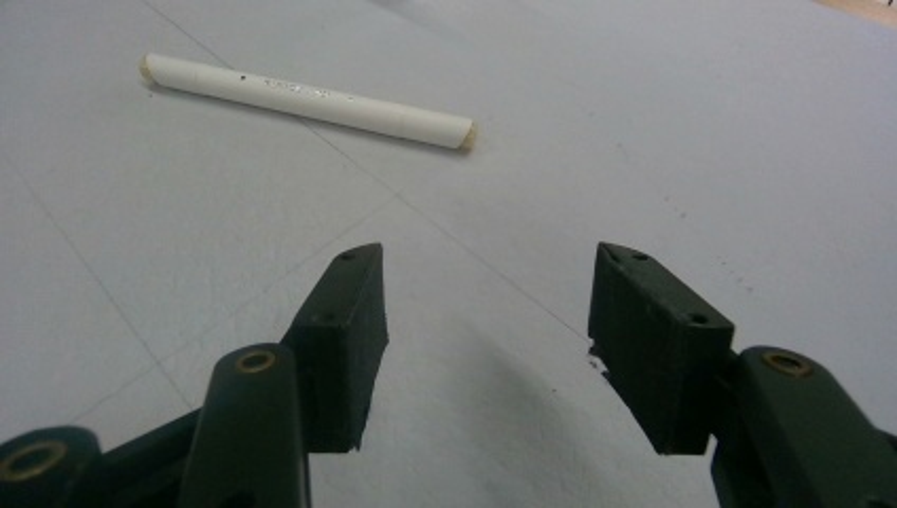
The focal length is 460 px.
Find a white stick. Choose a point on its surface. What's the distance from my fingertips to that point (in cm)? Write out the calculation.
Where the fingertips would meet: at (483, 288), depth ≈ 11.2 cm
White stick: at (307, 100), depth ≈ 18.6 cm
Forward = object depth - fingertip depth = 18.6 - 11.2 = 7.4 cm
Right of the fingertips ≈ -6.5 cm
Down from the fingertips ≈ -7.1 cm
Distance = √(forward² + right² + down²) = √(7.4² + (-6.5)² + (-7.1)²) = 12.1 cm
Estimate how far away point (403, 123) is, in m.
0.18
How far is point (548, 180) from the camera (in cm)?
18.0
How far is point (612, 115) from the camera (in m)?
0.21
